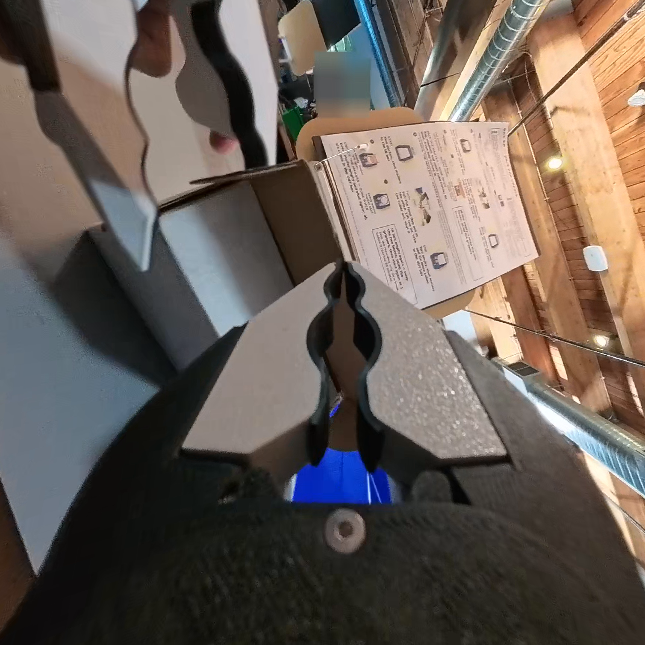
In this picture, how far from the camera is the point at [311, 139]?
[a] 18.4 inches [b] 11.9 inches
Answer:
a
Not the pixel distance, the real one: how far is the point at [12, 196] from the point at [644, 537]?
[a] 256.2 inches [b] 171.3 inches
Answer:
a
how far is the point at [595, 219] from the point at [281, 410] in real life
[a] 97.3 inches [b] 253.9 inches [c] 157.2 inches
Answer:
c
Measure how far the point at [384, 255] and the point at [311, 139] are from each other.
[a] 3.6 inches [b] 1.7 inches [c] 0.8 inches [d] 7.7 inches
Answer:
d
